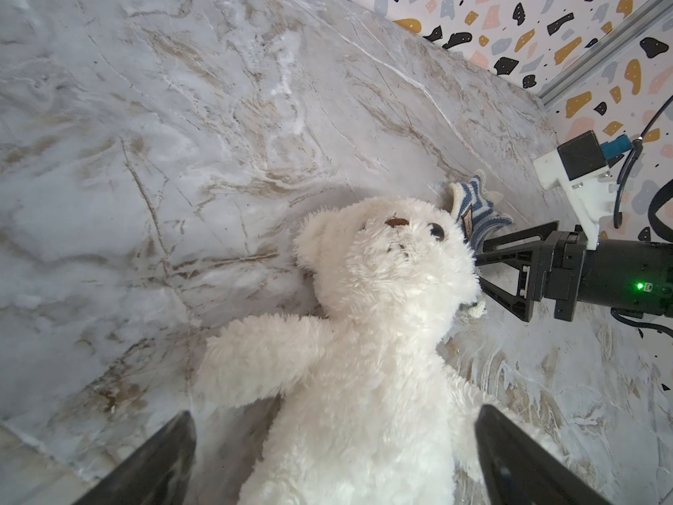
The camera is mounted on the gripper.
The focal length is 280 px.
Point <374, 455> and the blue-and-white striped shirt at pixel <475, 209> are 33.3 cm apart.
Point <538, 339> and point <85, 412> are 46.0 cm apart.
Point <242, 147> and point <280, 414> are 20.8 cm apart.
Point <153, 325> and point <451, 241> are 20.9 cm apart.
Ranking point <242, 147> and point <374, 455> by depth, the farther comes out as point <242, 147>.
